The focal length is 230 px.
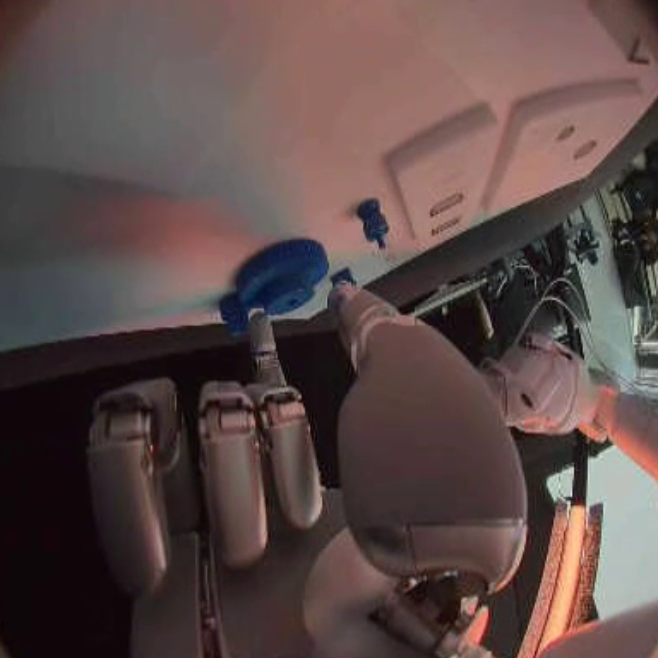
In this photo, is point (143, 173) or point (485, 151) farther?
point (485, 151)

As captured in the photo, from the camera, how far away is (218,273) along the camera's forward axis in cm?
12.0

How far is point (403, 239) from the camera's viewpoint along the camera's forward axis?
184mm

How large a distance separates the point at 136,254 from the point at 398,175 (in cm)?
11.3

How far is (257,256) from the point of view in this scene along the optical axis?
0.123 metres

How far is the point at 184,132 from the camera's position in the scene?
46 millimetres

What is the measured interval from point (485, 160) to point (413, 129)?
0.177ft

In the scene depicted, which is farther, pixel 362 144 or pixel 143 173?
pixel 362 144

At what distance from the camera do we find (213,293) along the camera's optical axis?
13.6 cm

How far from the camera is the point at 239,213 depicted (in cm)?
8.7

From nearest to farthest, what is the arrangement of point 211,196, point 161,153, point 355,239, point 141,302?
point 161,153, point 211,196, point 141,302, point 355,239

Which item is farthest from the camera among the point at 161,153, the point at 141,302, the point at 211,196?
the point at 141,302

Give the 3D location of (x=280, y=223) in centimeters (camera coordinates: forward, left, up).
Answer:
(10.7, 2.3, 4.1)

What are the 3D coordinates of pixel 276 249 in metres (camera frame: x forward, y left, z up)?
(0.122, 0.028, 0.035)

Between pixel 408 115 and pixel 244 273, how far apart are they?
103mm

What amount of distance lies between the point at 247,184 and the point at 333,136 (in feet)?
0.107

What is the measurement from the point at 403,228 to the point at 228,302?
13.2cm

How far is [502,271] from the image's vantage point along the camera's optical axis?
112.9 centimetres

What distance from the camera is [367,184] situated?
10.3cm

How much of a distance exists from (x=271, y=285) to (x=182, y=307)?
0.200 feet

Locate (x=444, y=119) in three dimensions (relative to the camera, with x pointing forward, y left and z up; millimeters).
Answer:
(73, -46, 68)

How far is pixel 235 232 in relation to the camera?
9.6 centimetres

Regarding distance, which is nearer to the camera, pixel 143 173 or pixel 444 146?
pixel 143 173
